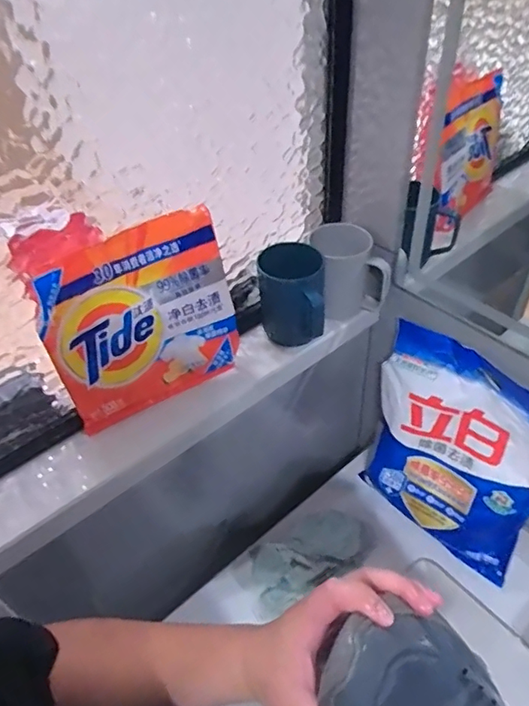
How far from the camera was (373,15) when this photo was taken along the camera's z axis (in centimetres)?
52.2

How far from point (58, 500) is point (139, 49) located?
41.9 cm

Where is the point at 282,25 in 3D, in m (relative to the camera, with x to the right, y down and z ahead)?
(0.017, -0.318, 0.493)

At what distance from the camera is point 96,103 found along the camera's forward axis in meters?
0.413

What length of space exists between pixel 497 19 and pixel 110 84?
57.1 cm

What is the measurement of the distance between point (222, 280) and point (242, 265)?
0.072m

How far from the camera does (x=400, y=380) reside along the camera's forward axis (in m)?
0.712

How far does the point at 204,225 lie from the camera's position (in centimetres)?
53.1

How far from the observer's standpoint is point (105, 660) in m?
0.401

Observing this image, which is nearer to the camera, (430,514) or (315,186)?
(315,186)

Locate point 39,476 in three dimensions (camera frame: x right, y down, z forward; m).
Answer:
(-0.235, 0.128, 0.537)

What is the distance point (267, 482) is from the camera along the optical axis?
2.677 ft

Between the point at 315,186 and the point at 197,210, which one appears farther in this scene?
the point at 315,186

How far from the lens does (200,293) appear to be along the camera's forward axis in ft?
1.828

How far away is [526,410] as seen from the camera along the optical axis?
588 mm

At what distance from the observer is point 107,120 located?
42.7cm

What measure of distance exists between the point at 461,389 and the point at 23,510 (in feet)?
1.724

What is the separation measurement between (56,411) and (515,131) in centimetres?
86.0

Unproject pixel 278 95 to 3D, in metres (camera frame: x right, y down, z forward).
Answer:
(0.015, -0.270, 0.534)

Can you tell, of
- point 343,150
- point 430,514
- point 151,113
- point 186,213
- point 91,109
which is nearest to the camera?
point 91,109

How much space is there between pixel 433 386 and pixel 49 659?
0.522 metres

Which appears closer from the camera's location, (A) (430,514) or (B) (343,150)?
(B) (343,150)

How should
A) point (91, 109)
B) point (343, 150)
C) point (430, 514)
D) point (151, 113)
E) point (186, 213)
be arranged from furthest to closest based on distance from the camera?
point (430, 514)
point (343, 150)
point (186, 213)
point (151, 113)
point (91, 109)
